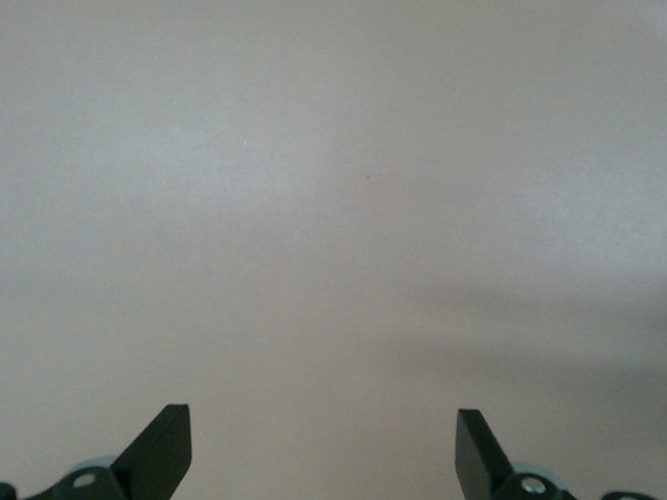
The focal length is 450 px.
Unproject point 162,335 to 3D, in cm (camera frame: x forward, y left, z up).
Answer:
(62.5, 23.4, -11.7)

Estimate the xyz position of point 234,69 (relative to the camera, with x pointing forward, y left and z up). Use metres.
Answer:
(0.601, 0.128, 0.236)

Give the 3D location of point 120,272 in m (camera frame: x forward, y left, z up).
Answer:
(0.624, 0.289, -0.030)

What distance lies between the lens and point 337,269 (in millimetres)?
608

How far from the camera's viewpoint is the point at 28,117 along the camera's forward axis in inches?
24.38

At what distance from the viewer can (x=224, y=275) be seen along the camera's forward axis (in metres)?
0.616

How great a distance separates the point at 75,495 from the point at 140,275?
22.11 inches

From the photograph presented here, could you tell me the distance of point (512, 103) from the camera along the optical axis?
0.584 m

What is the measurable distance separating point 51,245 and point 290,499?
483 mm

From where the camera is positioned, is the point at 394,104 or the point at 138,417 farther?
the point at 138,417

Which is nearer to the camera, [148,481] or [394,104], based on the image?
[148,481]

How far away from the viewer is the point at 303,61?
59.6cm

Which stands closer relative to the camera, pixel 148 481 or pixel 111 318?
pixel 148 481

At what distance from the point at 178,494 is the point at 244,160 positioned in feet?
1.570

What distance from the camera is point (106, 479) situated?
0.106m

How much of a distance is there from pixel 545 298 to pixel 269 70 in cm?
47.5

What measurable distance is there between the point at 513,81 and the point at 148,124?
48.3 cm

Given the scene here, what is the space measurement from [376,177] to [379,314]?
18.2 centimetres

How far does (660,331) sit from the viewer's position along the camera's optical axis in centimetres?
58.9

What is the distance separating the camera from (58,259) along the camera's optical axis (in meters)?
0.627

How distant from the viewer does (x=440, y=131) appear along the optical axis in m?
0.591
